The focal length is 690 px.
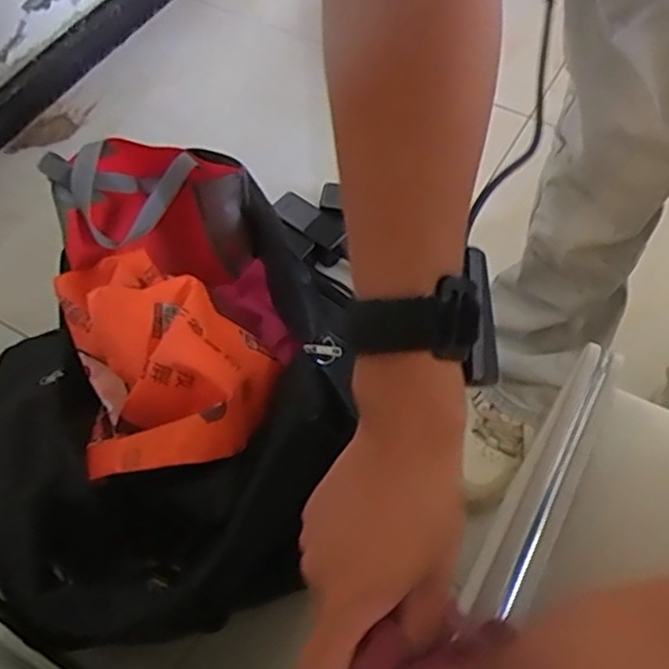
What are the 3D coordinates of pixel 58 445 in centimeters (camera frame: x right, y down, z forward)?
(-25.8, 10.3, 64.4)

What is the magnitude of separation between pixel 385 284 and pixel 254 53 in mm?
1399

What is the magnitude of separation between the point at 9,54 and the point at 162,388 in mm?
779

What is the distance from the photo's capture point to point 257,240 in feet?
2.677

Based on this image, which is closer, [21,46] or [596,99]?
[596,99]

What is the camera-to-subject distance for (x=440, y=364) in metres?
0.295

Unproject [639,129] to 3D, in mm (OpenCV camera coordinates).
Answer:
(242, -162, 547)

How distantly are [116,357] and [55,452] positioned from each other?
0.103m

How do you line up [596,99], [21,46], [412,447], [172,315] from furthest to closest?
1. [21,46]
2. [172,315]
3. [596,99]
4. [412,447]

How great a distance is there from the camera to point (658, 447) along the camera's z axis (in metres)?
0.435

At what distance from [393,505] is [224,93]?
1.361 m

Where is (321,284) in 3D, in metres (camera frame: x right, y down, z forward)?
(-0.015, -0.059, 0.826)

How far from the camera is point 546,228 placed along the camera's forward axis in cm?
67.2

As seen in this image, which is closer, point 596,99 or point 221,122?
point 596,99

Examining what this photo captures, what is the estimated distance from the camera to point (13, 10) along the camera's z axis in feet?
3.473

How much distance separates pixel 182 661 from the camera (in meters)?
0.812

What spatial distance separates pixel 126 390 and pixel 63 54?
760 mm

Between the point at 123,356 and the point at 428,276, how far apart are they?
441 mm

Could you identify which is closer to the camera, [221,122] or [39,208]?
[39,208]

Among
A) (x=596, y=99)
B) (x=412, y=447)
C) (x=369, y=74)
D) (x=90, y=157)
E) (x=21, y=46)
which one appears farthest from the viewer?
(x=21, y=46)

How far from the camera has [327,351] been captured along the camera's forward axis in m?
0.743

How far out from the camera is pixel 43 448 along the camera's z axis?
0.632m

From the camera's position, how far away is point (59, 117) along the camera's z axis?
1.227 m
